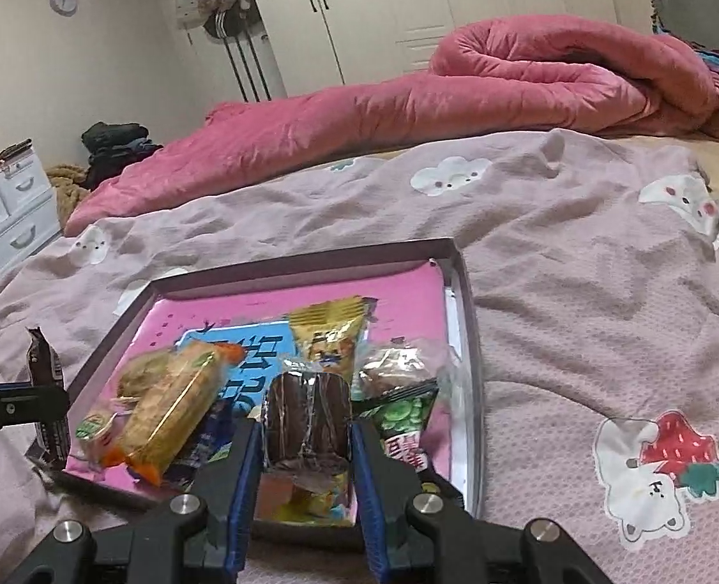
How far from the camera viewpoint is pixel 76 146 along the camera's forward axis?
1.759 metres

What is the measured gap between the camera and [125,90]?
84.17 inches

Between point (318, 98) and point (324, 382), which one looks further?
point (318, 98)

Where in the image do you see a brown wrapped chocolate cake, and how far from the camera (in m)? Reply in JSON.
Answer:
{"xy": [308, 415], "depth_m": 0.112}

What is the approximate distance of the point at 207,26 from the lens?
259.3 centimetres

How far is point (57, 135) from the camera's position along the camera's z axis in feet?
5.296

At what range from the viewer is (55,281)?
49.3 cm

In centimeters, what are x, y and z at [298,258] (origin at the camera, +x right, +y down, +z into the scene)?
(-5.2, -3.0, 33.7)

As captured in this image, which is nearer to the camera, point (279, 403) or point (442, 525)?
point (442, 525)

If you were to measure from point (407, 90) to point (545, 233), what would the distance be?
0.487 meters

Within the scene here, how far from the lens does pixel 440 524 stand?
0.225 feet

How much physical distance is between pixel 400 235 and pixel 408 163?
0.542 ft

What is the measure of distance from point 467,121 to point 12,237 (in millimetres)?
1612

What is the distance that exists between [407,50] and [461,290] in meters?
2.461

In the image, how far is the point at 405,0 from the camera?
6.404ft

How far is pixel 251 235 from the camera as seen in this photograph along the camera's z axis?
0.439 meters

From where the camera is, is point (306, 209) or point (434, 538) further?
point (306, 209)

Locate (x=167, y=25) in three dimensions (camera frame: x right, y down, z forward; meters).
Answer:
(-1.545, -2.391, 2.538)
